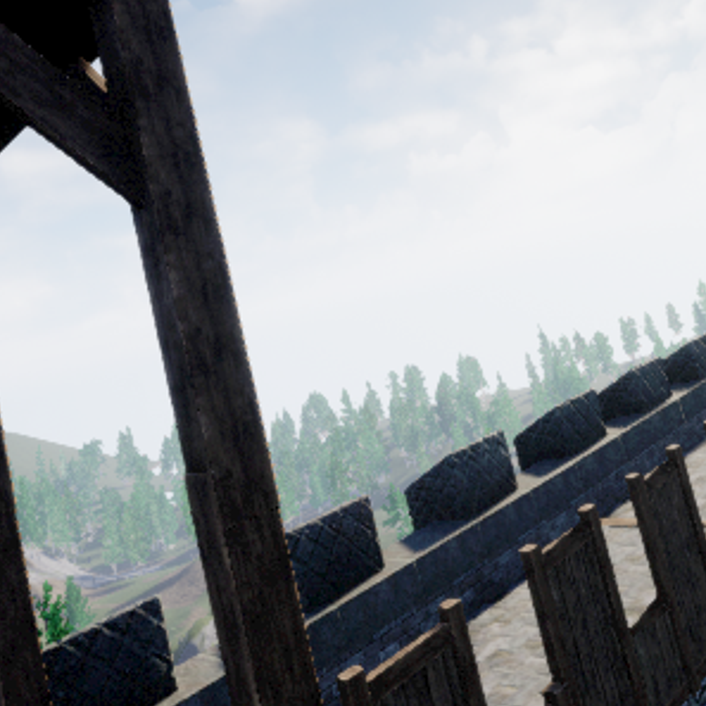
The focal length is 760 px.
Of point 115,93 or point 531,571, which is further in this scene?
point 531,571

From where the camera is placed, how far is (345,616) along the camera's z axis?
998 cm

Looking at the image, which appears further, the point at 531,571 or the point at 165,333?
the point at 531,571

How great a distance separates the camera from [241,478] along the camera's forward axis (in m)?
3.90

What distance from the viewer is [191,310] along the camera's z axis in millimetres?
3820

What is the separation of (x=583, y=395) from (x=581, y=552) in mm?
7375

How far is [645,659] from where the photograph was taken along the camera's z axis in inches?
305

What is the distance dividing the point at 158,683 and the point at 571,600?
14.4 feet

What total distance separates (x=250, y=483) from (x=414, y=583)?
7.32 m

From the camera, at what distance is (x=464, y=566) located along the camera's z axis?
11.3m

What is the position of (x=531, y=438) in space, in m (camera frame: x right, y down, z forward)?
(3.38, 1.50, 14.36)

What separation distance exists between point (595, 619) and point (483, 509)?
15.7ft

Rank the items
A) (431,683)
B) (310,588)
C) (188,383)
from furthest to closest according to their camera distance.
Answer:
(310,588), (431,683), (188,383)

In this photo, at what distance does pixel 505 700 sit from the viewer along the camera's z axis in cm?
880

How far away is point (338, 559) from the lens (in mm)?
10352

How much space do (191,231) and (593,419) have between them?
11969 mm

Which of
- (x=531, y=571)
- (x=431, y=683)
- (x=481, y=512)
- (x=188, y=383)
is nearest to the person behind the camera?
(x=188, y=383)

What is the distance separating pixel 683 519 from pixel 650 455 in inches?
266

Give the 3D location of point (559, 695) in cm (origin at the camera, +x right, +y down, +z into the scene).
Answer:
(177, 277, 679)

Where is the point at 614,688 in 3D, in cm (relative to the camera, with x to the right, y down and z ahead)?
(244, 298, 738)

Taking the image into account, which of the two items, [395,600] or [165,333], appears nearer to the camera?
[165,333]

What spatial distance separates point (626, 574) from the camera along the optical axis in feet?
35.9

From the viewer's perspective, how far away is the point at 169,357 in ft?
12.9
